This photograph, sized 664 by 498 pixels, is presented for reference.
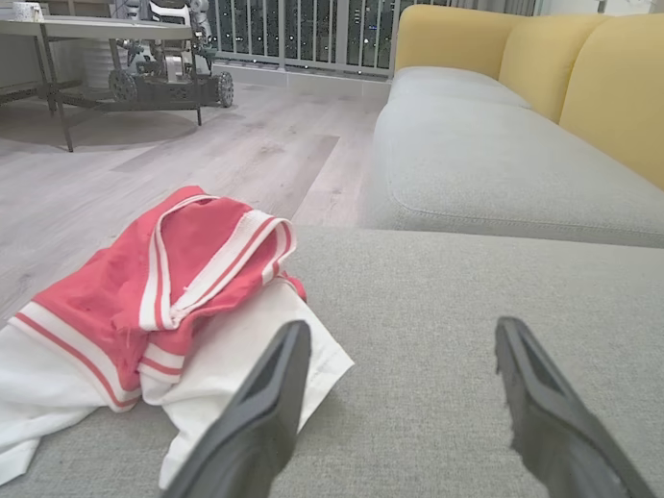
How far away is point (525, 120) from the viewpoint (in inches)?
51.07

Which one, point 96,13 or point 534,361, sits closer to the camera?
point 534,361

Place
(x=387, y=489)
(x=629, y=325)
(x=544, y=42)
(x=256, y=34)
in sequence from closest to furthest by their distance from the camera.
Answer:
(x=387, y=489)
(x=629, y=325)
(x=544, y=42)
(x=256, y=34)

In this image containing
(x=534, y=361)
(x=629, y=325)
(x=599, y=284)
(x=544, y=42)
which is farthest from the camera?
(x=544, y=42)

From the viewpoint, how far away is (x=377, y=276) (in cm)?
41.0

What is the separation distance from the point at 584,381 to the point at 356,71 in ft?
13.465

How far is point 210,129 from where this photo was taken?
2.588m

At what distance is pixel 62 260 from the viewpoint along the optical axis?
1.254m

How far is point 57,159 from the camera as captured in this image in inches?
78.47

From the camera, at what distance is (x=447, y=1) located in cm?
371.3

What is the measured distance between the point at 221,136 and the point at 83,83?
1436mm

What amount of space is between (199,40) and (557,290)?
301.3 cm

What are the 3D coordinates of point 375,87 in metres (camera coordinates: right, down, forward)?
(0.351, -1.262, 3.800)

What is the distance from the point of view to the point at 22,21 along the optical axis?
1915mm

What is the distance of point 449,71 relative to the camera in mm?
2507

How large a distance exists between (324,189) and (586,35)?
1.070m

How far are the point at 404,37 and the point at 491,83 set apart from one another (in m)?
0.784

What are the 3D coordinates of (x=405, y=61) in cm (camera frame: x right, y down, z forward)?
(45.1, -114.0, 291.9)

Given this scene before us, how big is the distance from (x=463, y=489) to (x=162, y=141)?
2295 millimetres

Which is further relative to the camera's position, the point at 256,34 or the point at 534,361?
the point at 256,34

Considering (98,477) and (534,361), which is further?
(98,477)

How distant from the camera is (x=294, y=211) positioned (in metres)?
1.594

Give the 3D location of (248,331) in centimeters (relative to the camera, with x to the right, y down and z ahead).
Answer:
(-4.7, 4.8, 27.6)
